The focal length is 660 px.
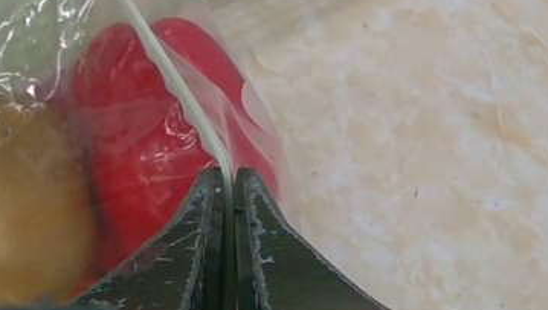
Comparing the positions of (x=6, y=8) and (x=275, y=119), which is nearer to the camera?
(x=6, y=8)

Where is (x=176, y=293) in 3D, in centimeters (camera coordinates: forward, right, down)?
(8.3, -1.2, 1.7)

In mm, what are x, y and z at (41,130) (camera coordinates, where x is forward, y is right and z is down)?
(205, -73, -8)

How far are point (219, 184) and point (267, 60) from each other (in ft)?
1.03

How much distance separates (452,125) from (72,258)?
12.74 inches

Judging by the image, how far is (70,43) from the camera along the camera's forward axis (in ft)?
0.69

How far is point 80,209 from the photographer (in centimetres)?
20.4

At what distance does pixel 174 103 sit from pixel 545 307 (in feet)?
1.06

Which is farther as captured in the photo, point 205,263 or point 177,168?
point 177,168

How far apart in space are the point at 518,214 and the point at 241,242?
1.243 feet

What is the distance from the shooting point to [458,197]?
0.44 m

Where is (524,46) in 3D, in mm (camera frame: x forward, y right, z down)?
(511, 193, -84)

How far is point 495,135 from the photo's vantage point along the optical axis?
46.8cm

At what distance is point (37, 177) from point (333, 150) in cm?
25.3

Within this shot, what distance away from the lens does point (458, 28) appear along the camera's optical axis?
0.50 m

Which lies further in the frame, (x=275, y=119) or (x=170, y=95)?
(x=275, y=119)

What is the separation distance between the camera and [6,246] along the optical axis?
0.19 m

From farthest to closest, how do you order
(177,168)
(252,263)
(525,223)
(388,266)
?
(525,223), (388,266), (177,168), (252,263)

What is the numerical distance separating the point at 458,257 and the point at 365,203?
6.6cm

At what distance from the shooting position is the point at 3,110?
0.667 feet

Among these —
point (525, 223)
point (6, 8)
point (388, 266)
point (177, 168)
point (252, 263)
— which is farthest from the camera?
point (525, 223)

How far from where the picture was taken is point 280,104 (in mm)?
431

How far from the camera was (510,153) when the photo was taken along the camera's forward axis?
465mm
